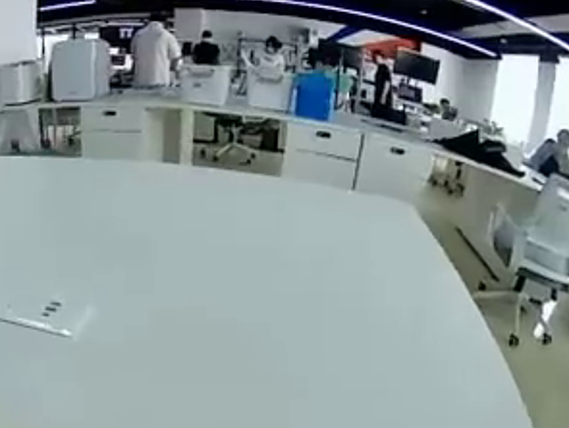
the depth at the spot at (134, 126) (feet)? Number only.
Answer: 6.9
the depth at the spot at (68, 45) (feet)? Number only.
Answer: 6.4
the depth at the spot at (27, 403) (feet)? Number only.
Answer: 0.7
